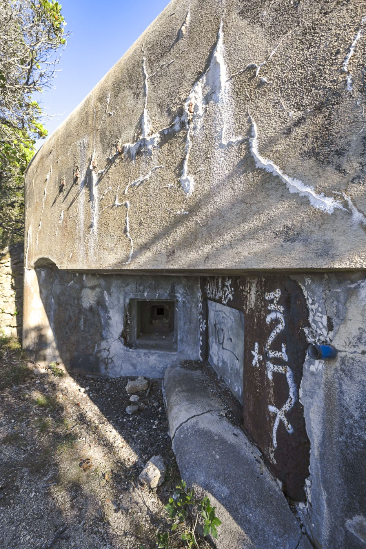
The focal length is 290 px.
what's the real distance the small rock near (153, 472) to the graffiti tag near (276, 367)
(A) 3.9ft (B) 6.6ft
(A) 3.9ft

Check whether the distance from the camera to the small rock near (153, 472) exceeds 5ft.
(A) No (B) Yes
(B) Yes

Any idea how far the spot at pixel (345, 14) is from the spot at pixel (359, 255)?
(A) 6.7ft (B) 3.2ft (C) 1.5ft (D) 13.9ft
(B) 3.2ft

